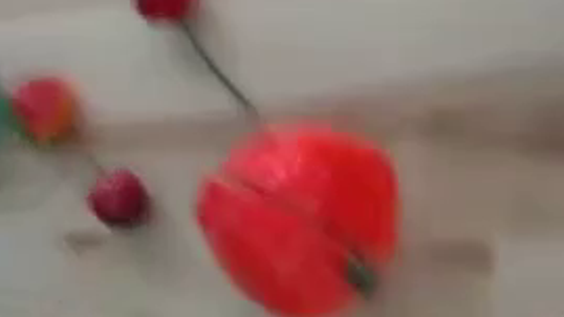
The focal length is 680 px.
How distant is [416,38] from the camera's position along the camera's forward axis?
235mm

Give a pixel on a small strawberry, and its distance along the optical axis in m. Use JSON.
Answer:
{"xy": [49, 110], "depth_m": 0.264}

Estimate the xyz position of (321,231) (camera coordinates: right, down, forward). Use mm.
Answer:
(11, 21, 189)

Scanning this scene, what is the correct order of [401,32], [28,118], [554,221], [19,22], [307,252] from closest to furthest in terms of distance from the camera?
[307,252], [554,221], [401,32], [28,118], [19,22]

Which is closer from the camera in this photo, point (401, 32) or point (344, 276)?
point (344, 276)

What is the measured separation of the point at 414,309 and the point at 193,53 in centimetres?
12.4

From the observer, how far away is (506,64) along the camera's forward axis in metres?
0.224

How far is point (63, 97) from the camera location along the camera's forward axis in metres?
0.268

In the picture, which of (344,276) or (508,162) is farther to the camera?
(508,162)

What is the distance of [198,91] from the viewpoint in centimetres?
26.0

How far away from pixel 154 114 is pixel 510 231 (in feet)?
0.448

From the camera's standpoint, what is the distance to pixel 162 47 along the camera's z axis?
26.7 centimetres

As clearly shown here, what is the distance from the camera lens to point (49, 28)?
28.6 centimetres

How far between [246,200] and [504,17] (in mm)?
103

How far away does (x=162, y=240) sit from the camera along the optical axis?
0.841 feet

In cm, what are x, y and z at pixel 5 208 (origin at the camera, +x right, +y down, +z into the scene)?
(-11.7, 2.1, 28.3)

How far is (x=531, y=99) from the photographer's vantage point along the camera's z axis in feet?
0.721

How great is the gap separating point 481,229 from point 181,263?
0.108 metres
